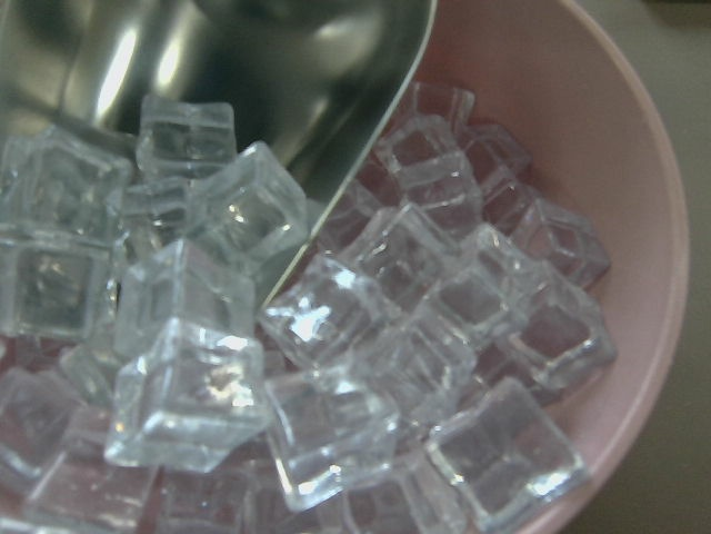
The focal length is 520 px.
**Question:** The point at x=690, y=52 and the point at x=121, y=132: which of them is farther from the lens? Answer in a sentence.
**Answer:** That's the point at x=690, y=52.

**Question:** camera distance: the point at x=477, y=207 less than the point at x=46, y=218? Yes or no?
**Answer:** No.

**Question:** need distance the point at x=543, y=241 to the point at x=121, y=132
Tell me briefly.
**Answer:** About 13.4 centimetres apart.

**Question:** Guess how far the point at x=428, y=237 is from the lens. Answer in a sentence.
**Answer:** The depth is 15.3 centimetres.

**Question:** depth from camera for the point at x=543, y=241
Answer in a sentence.
**Answer:** I'd estimate 16.2 centimetres.

